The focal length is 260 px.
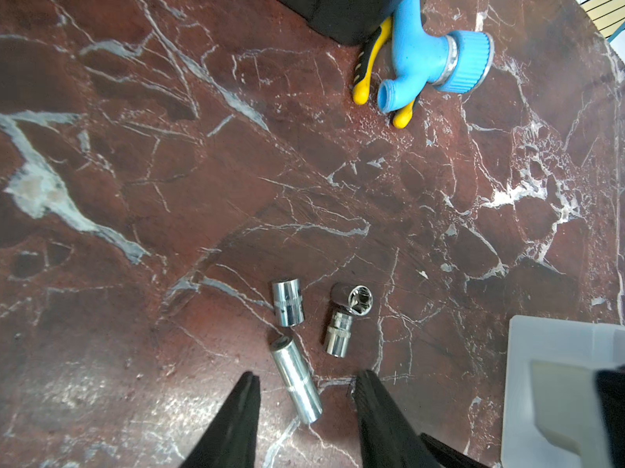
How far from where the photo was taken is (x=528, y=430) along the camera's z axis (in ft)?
0.741

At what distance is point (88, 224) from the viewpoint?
132mm

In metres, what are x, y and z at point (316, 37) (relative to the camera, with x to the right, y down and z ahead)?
(0.003, -0.135, 0.192)

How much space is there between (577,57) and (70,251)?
56.0cm

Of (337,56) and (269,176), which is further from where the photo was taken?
(337,56)

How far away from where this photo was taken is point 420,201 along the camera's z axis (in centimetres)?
22.4

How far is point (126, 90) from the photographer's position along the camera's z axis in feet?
0.466

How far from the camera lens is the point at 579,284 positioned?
317 millimetres

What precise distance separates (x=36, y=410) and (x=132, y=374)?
3.9 centimetres

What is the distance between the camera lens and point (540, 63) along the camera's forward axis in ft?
1.021

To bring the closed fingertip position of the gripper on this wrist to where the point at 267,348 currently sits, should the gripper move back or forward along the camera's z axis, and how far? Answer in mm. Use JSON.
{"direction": "forward", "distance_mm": 70}

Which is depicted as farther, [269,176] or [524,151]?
[524,151]

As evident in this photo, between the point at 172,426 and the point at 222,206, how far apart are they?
4.63 inches

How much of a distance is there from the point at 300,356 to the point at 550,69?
41.9cm

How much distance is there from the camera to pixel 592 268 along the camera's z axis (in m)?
0.332

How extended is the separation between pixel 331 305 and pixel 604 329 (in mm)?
204

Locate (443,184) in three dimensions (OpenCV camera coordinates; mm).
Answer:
(116, -41, 236)

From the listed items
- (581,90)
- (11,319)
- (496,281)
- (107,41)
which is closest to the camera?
(11,319)

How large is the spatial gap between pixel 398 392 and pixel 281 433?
0.094 meters

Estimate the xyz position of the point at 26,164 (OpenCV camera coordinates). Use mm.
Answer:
(-139, -32, 123)

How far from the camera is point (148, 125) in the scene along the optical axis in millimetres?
145

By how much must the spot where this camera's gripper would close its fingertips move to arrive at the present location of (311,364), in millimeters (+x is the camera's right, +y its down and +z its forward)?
(1, 32, 81)

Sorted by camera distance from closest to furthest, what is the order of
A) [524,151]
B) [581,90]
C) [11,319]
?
[11,319], [524,151], [581,90]

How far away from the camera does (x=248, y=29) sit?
0.172 m

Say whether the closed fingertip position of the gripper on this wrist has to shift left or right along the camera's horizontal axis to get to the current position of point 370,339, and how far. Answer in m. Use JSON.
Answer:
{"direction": "right", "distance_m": 0.045}

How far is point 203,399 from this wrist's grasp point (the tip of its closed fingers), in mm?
90
